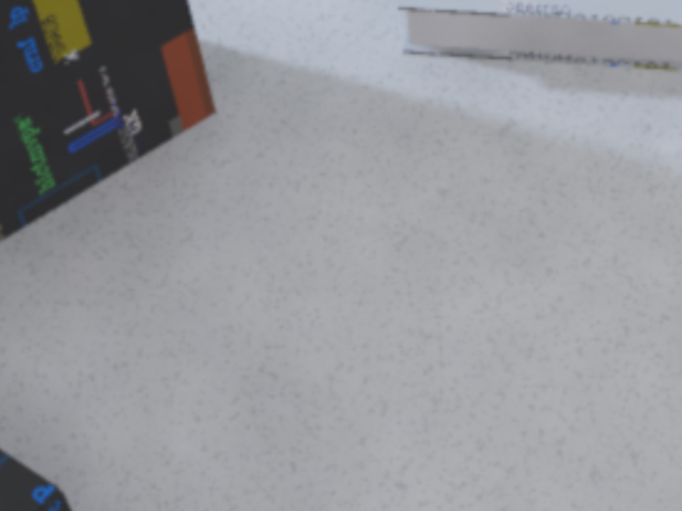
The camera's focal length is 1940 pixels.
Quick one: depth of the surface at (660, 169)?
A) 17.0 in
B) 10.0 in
A) 17.0 in
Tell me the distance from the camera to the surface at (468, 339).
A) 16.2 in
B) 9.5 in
A) 16.2 in
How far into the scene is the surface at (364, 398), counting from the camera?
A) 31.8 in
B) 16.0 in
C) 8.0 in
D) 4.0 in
B) 16.0 in
